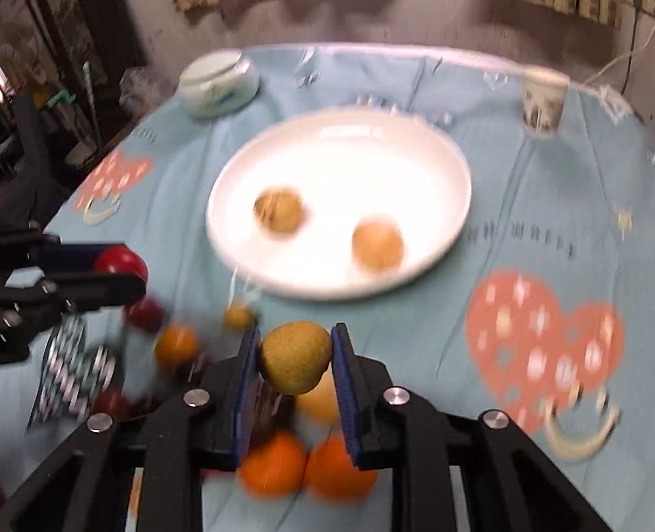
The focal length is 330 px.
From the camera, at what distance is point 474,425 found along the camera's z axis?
68 millimetres

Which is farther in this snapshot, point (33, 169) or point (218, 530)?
point (33, 169)

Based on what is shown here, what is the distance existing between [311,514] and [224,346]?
150 millimetres

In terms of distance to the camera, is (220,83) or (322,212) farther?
(220,83)

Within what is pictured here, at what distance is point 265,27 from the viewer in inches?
38.94

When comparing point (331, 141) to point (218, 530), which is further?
point (331, 141)

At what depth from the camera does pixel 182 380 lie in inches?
8.29

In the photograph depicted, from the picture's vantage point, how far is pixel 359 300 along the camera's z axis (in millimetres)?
263

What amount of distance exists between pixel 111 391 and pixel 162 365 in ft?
0.17

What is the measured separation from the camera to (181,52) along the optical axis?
1174 millimetres

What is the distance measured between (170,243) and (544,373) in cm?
37.2

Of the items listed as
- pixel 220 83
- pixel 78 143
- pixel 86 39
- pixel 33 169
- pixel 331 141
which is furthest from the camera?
pixel 78 143

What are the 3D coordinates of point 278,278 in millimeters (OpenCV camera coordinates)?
(-41, 10, 278)

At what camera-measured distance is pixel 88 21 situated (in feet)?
2.87

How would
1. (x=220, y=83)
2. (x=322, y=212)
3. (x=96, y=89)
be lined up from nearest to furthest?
(x=322, y=212) < (x=220, y=83) < (x=96, y=89)

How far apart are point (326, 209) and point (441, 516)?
11.60 inches

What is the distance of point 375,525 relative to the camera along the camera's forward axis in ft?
0.55

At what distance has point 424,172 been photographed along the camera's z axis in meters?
0.32

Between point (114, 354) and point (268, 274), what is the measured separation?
16.8cm

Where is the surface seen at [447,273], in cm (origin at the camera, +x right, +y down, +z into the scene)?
(10.0, 0.7, 26.5)

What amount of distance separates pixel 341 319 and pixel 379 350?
0.04 m

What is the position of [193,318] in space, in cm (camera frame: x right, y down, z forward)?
(-11.8, 4.8, 27.4)

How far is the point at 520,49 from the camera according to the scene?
737mm
